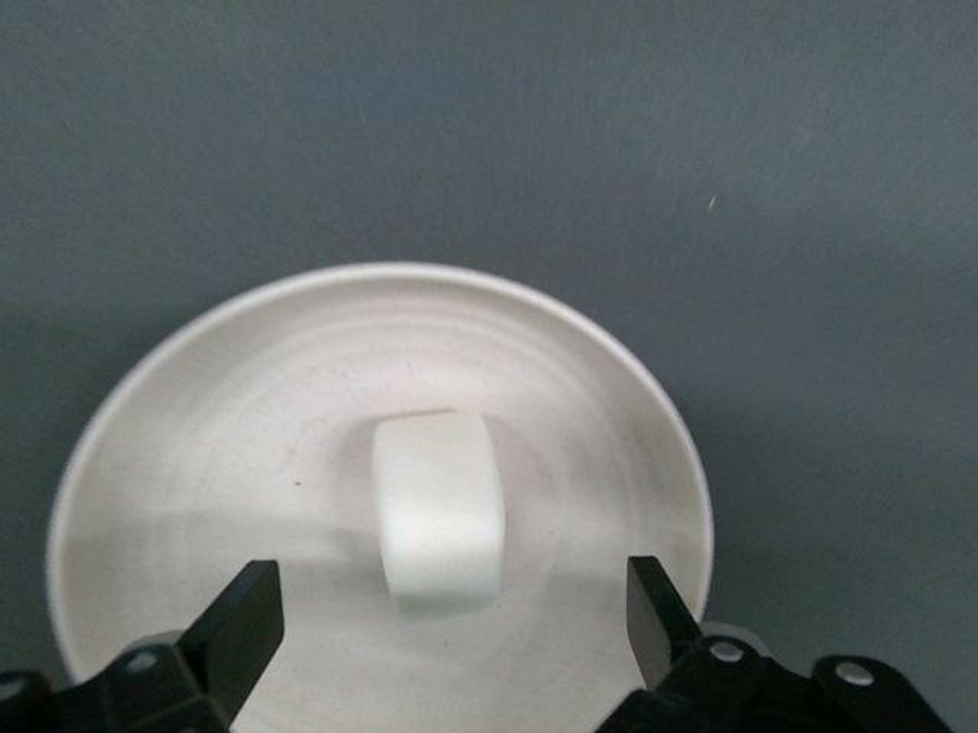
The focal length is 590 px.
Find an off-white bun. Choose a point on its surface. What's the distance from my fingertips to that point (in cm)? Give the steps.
Where the fingertips would meet: at (456, 596), depth ≈ 16.4 cm
Off-white bun: at (439, 512), depth ≈ 18.3 cm
Forward = object depth − fingertip depth = 18.3 − 16.4 = 1.9 cm
Right of the fingertips ≈ -0.6 cm
Down from the fingertips ≈ -1.9 cm
Total distance = √(forward² + right² + down²) = √(1.9² + (-0.6)² + (-1.9)²) = 2.8 cm
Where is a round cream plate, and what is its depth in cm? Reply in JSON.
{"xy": [184, 457], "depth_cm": 17.7}
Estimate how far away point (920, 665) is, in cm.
25.1
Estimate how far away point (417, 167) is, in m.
0.18
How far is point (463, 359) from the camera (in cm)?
18.7
